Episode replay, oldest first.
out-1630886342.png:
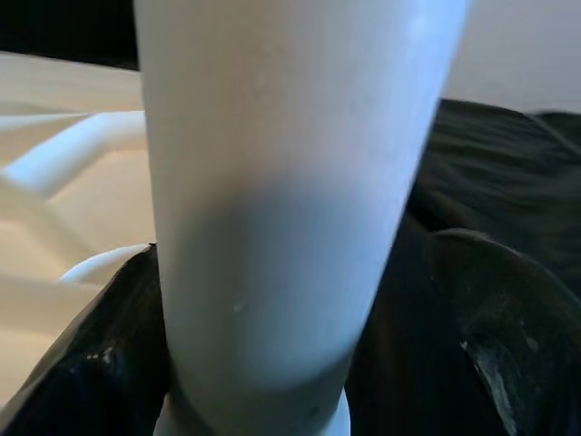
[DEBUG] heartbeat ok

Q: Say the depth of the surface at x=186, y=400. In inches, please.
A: 2.6 in
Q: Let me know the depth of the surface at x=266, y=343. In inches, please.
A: 2.1 in
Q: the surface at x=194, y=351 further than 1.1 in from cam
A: yes
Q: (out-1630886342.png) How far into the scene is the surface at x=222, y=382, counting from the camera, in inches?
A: 2.4 in
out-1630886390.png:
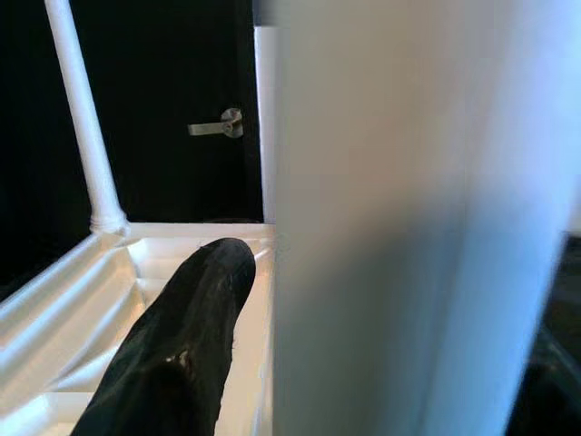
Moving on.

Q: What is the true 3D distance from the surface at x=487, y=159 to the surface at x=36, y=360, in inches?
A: 18.6 in
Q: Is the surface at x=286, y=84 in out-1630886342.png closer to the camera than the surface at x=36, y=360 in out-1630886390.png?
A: yes
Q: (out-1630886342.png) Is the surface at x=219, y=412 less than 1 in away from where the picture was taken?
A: no
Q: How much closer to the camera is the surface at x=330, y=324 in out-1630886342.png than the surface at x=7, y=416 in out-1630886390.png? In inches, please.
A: 10.4 in
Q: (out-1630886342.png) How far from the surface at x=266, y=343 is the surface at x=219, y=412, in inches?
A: 0.8 in
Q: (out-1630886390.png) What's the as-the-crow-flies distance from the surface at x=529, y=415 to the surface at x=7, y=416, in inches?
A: 16.3 in
